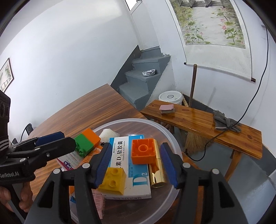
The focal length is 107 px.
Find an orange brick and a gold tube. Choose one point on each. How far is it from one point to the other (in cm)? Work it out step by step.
Orange brick: at (143, 152), depth ≈ 13.3 cm
Gold tube: at (157, 174), depth ≈ 12.4 cm
Gap in the image plane ≈ 3.5 cm
Depth gap = 13.3 − 12.4 = 0.9 cm
Total distance = √(gap in the image plane² + depth gap²) = √(3.5² + 0.9²) = 3.6 cm
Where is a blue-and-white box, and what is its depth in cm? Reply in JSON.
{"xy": [127, 165], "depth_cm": 14.1}
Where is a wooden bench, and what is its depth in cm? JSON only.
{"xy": [207, 124], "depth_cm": 57.2}
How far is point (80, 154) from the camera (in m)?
0.158
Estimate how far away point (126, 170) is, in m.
0.134
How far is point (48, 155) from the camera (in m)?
0.077
